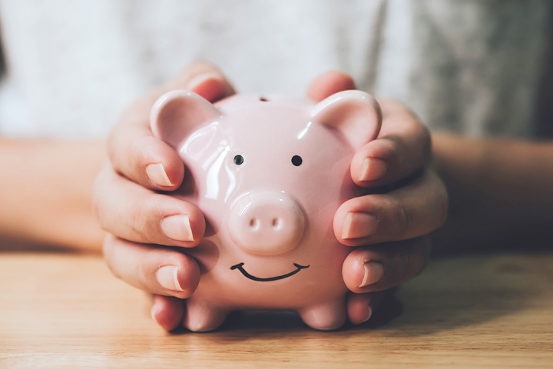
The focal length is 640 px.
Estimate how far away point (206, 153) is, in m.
0.228
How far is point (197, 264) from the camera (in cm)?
22.6
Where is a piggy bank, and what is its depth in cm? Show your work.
Position in the image: (268, 198)
Opposite edges: (263, 99), (270, 309)
Span in pixels = sqrt((270 - 263)^2 + (309 - 99)^2) = 210 px
True span: about 7.4 cm
Distance from the camera = focal length * true span / span in pixels = 640 * 7.4 / 210 = 22.6 cm
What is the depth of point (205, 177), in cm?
22.6
